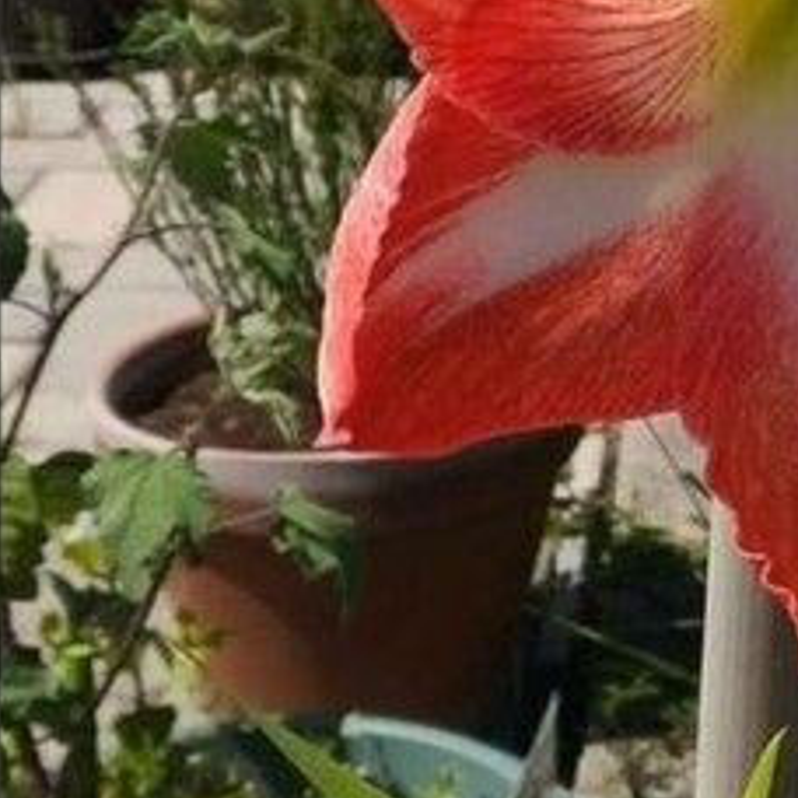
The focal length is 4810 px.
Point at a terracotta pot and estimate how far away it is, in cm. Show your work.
Pixel: (404, 558)
Opposite edges: (92, 418), (512, 631)
Size in pixels = √((512 − 92)² + (631 − 418)²) = 471 px
Actual size ≈ 22.1 cm
Distance = focal length × actual size / size in pixels = 4810 × 22.1 / 471 = 225.7 cm
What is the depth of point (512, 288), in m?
1.067
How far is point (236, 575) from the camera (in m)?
2.237
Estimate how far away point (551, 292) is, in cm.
107.4
